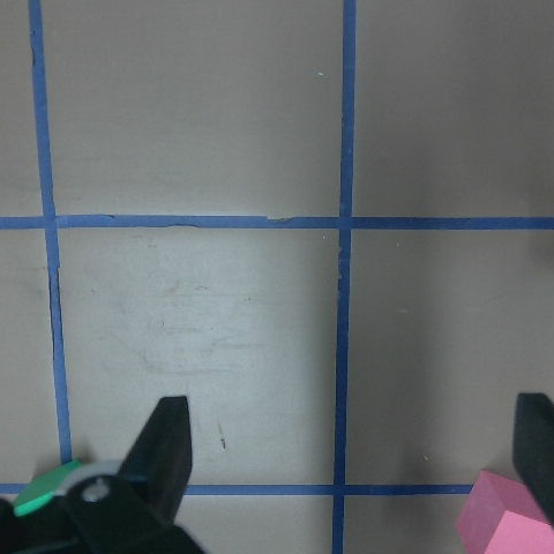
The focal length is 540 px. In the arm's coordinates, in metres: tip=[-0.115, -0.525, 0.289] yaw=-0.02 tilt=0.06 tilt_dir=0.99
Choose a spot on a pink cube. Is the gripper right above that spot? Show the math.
Pink cube: at (502, 519)
Spot straight below the gripper: (323, 268)
Gap right in the image ≈ 0.137 m
Gap up in the image ≈ -0.193 m
Image right, in the arm's axes = (cos(yaw), sin(yaw)) = (cos(-0.02), sin(-0.02)) = (1.000, -0.020)
Image up, in the arm's axes = (-sin(yaw), cos(yaw)) = (0.020, 1.000)
Move = gap right × image right + gap up × image up = 0.137 × (1.000, -0.020) + (-0.193) × (0.020, 1.000) = (0.133, -0.196) m
New position = tip + move = (-0.115, -0.525) + (0.133, -0.196) = (0.018, -0.721) m
Length of the move = √(0.133² + (-0.196)²) = 0.237 m
Lined up (within 0.02 m)? 0.237 ≥ 0.02, so no
